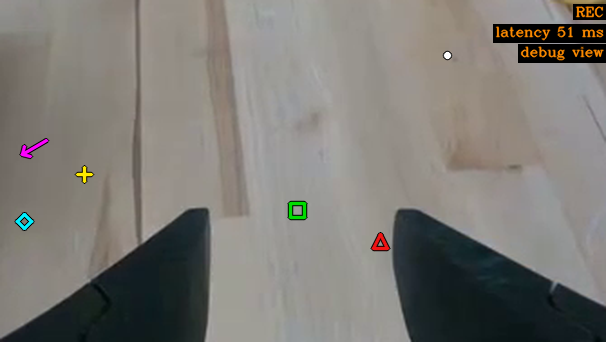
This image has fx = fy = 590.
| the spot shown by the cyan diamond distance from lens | 8.9 inches |
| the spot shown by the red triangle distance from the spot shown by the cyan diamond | 5.6 inches |
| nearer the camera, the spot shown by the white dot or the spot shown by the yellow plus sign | The spot shown by the yellow plus sign |
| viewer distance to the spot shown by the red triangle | 9.4 inches |
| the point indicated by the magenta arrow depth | 9.5 inches |
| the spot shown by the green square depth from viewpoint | 9.5 inches |
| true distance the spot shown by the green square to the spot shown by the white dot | 4.6 inches |
